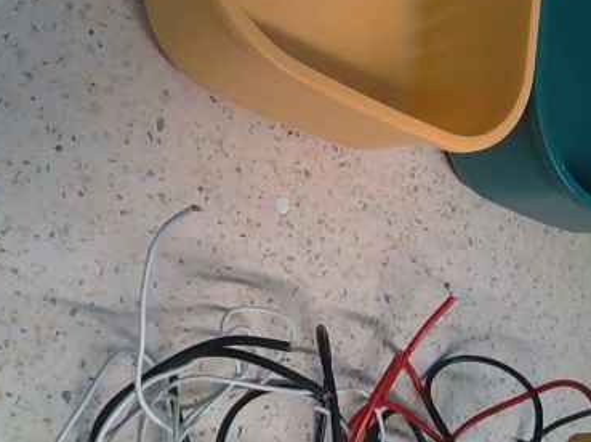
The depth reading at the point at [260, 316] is 25.6 centimeters.
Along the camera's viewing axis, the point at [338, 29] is 29.2 centimeters out.
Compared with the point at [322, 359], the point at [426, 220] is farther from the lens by 6.1 centimeters.
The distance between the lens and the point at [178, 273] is 23.5 centimeters.
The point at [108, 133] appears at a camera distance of 22.3 centimeters.
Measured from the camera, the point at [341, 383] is 27.9 centimeters away.
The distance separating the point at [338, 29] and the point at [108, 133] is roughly 12.5 centimeters.
